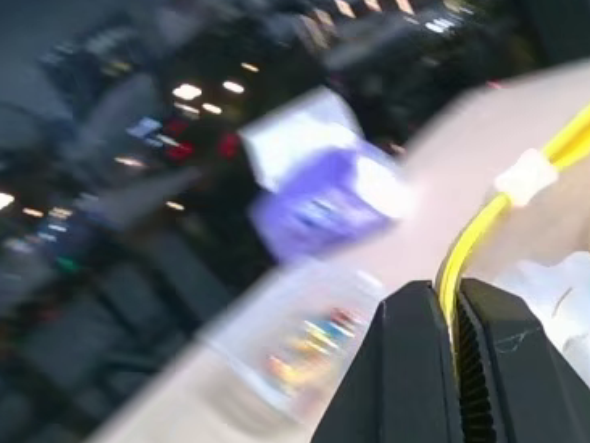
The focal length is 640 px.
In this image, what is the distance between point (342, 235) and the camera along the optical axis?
563 mm

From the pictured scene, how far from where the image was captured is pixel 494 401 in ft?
0.217

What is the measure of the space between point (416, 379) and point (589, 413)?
0.75 inches

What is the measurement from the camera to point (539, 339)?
0.074 meters

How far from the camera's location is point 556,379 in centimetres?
6.8

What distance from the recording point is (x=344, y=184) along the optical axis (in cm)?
56.2

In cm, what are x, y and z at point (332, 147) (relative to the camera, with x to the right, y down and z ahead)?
(3.5, -6.6, 57.1)

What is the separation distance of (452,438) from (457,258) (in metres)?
0.045

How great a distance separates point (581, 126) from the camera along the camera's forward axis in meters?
0.121

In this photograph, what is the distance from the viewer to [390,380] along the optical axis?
0.070 metres

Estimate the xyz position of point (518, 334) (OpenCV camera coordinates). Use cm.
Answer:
(2.7, 1.4, 7.5)

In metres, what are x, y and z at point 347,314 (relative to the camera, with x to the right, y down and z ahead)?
(0.035, 0.061, 0.407)

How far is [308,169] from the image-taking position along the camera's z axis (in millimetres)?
572

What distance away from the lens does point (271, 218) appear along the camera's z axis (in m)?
0.577
